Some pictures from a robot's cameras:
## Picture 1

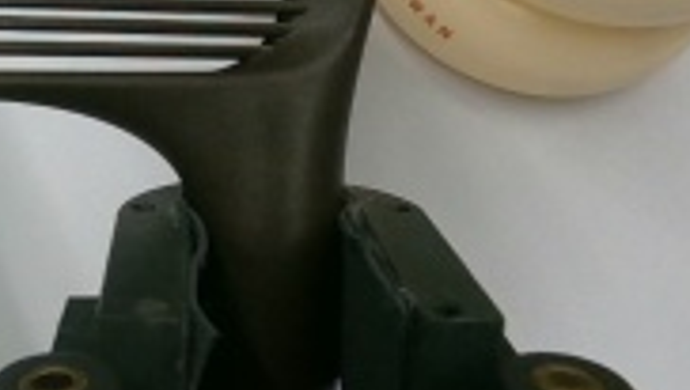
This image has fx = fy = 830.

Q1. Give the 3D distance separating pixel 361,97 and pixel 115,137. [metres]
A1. 0.066 metres

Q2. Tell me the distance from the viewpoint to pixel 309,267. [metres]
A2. 0.087 metres

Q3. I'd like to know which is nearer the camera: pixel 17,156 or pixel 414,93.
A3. Pixel 17,156

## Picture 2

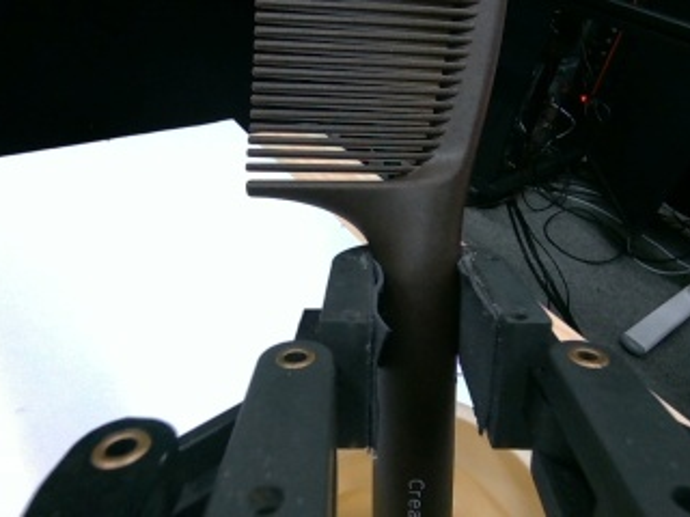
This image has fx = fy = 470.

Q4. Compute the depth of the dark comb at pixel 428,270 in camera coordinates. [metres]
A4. 0.086 metres

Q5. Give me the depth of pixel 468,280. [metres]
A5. 0.084 metres

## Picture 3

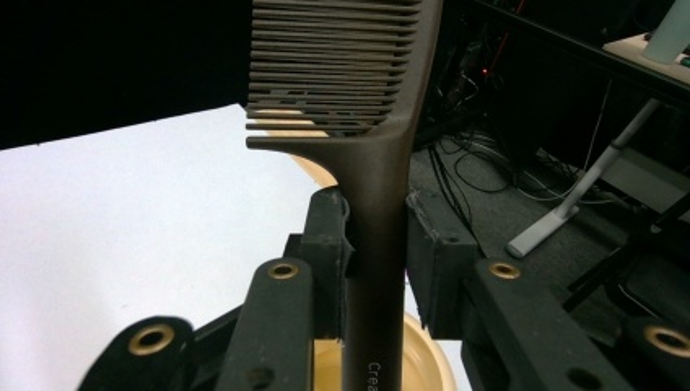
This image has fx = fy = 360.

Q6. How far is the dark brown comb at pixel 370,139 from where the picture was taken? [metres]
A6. 0.082 metres

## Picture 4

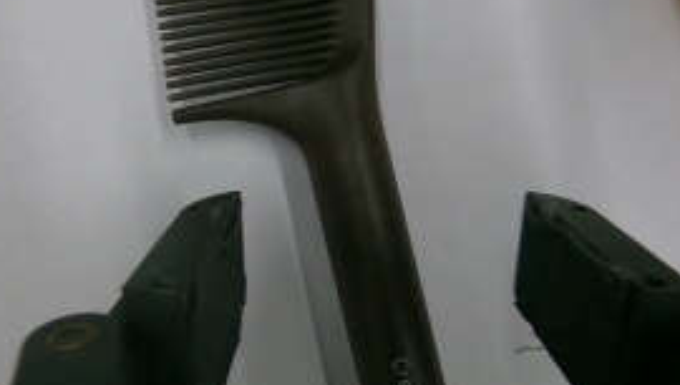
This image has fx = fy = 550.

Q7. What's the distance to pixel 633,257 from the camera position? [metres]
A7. 0.077 metres

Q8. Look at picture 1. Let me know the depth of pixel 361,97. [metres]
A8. 0.223 metres

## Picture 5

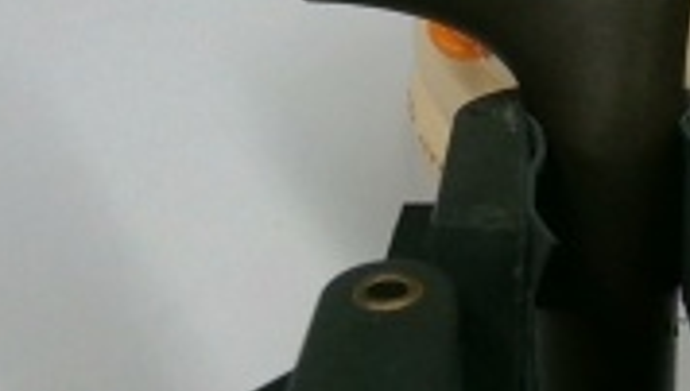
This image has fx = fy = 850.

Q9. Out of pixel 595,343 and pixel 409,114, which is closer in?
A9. Pixel 595,343

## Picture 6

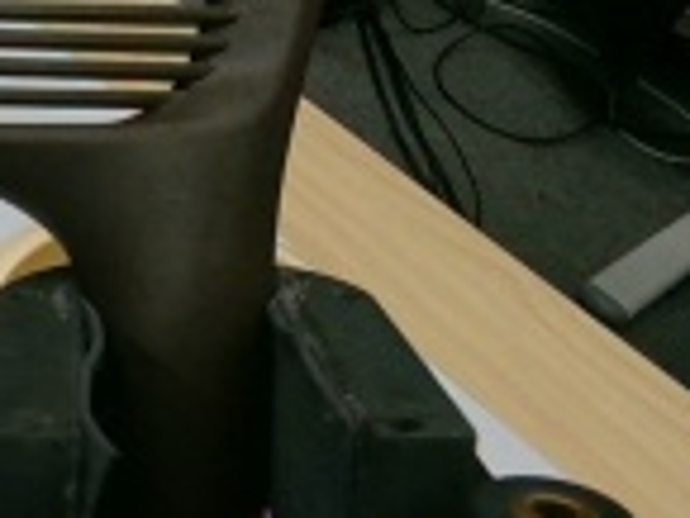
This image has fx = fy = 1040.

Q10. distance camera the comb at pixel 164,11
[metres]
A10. 0.079 metres

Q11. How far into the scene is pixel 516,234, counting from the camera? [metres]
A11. 1.482 metres

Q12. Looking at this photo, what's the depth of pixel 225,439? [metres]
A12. 0.086 metres

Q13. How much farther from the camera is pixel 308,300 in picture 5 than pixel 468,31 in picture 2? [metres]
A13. 0.168 metres

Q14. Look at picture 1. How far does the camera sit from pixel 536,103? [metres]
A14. 0.237 metres

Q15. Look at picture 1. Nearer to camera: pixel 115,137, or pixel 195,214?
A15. Pixel 195,214

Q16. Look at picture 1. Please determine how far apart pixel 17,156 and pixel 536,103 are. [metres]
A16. 0.139 metres

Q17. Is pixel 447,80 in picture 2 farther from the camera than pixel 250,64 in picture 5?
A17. Nope

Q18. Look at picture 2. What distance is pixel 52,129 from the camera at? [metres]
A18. 0.551 metres

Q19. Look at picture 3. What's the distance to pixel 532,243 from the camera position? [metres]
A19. 1.295 metres

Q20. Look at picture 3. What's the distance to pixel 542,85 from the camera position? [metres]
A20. 1.356 metres

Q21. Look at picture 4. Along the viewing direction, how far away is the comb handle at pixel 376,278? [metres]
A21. 0.117 metres

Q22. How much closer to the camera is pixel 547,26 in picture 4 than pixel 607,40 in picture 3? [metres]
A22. 1.014 metres

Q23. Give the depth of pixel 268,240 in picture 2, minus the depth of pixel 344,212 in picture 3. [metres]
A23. 0.269 metres

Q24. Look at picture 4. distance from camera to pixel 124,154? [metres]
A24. 0.121 metres

